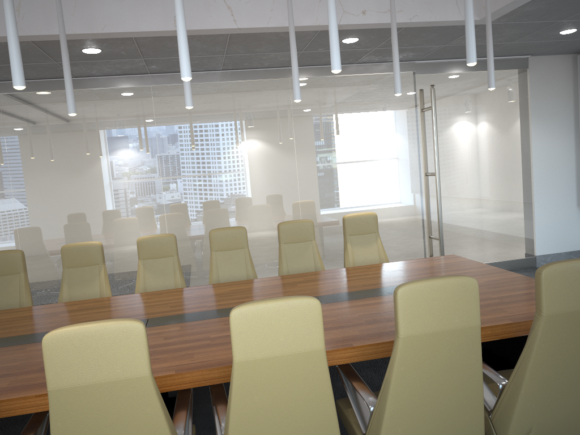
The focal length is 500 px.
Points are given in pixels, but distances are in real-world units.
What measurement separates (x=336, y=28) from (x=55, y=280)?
222 inches

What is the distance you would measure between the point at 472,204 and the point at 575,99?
251 centimetres

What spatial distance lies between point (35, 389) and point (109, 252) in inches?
179

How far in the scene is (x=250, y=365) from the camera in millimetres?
2320

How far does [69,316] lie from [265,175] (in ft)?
12.5

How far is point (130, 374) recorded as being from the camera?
2216mm

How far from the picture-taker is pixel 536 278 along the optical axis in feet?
8.56

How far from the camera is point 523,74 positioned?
8.20 meters

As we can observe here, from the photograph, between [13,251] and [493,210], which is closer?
[13,251]

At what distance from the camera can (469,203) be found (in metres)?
8.21

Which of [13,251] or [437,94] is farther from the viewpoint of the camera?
[437,94]

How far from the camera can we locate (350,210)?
25.6 feet

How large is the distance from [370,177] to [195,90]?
116 inches

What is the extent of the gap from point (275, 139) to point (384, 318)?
447cm

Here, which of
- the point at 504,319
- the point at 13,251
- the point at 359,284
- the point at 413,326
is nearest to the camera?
the point at 413,326

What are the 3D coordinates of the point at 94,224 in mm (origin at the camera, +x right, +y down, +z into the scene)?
(-2778, 100, 7129)

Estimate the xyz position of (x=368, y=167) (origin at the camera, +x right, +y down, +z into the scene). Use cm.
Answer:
(122, -78, 781)

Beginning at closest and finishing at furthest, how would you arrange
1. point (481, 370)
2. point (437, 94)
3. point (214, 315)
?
point (481, 370) → point (214, 315) → point (437, 94)

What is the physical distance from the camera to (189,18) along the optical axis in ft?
16.7

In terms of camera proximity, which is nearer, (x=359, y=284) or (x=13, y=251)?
(x=359, y=284)

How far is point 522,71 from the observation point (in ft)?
26.9

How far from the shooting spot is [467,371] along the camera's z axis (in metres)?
2.59

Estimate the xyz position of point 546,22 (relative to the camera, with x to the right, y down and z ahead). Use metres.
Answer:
(3.11, -2.36, 6.10)
